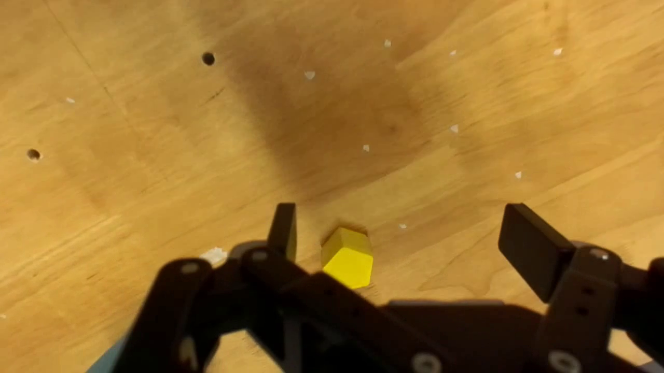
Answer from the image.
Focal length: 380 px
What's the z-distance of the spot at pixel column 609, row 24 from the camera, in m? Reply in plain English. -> The distance from the camera to the spot at pixel column 609, row 24 is 0.296 m.
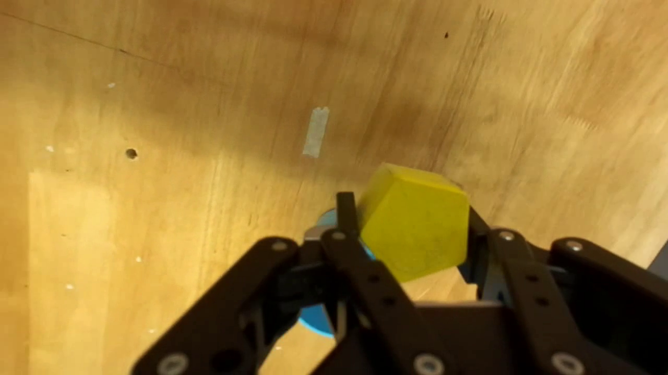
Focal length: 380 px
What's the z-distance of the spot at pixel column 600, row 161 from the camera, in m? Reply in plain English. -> The distance from the camera to the spot at pixel column 600, row 161 is 0.303 m.
